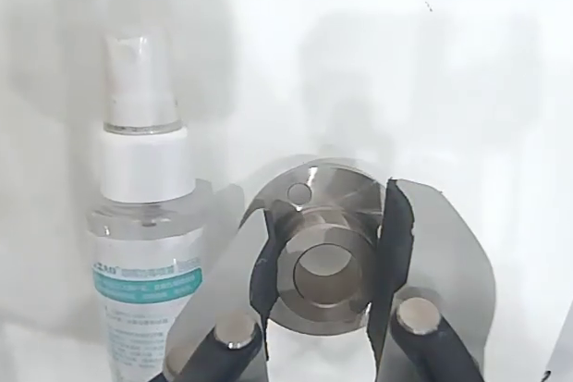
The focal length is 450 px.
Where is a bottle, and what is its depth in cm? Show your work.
Position in the image: (149, 218)
Edge pixels: (101, 192), (212, 204)
Apparent span = sqrt((212 - 101)**2 + (204 - 192)**2) = 112 px
Physical span ~ 3.4 cm
Distance = focal length * physical span / apparent span = 450 * 3.4 / 112 = 13.7 cm
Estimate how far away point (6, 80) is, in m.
0.143
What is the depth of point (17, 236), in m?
0.167
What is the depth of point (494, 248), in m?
0.157
